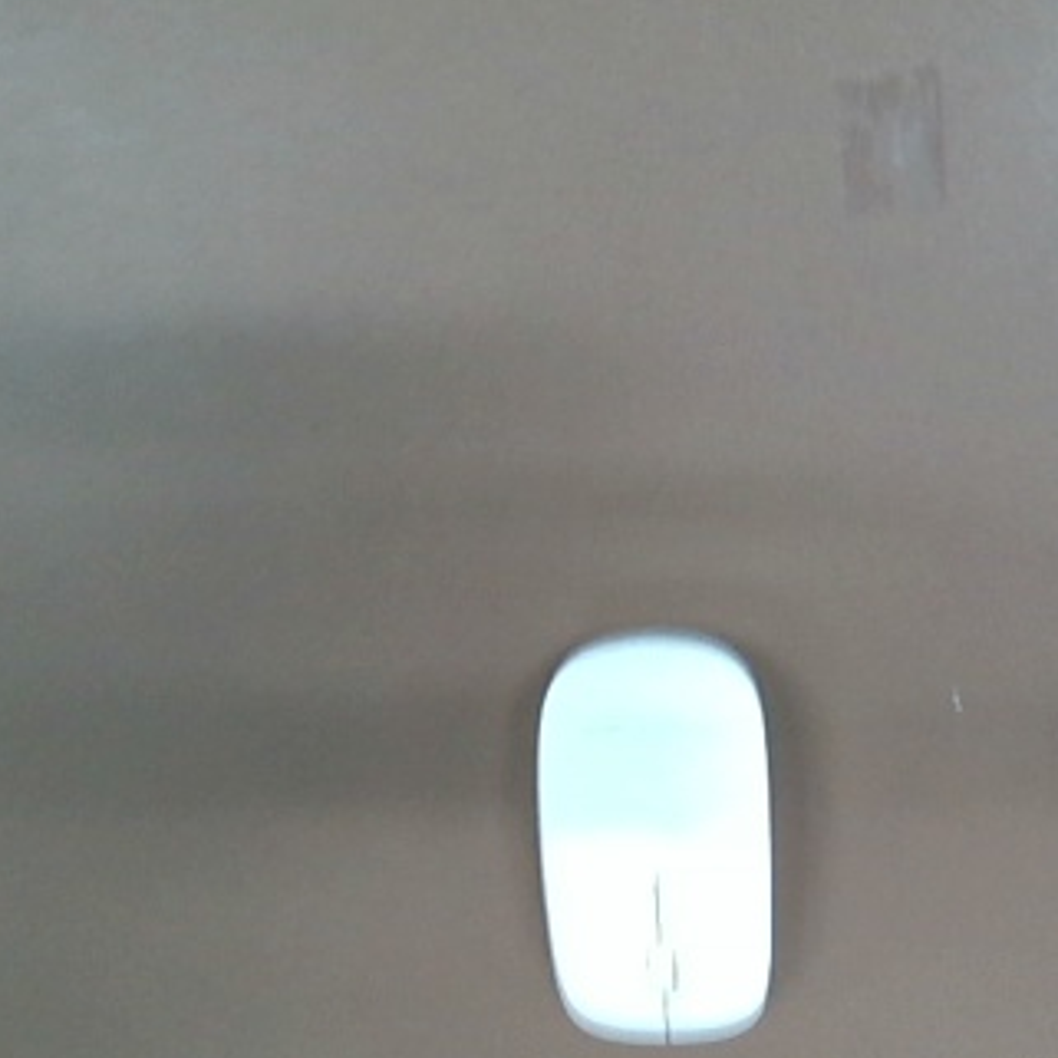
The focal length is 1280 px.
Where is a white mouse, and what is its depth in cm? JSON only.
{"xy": [650, 723], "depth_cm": 32.3}
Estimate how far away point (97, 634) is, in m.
0.328
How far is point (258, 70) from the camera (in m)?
0.287
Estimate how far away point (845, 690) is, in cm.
32.8
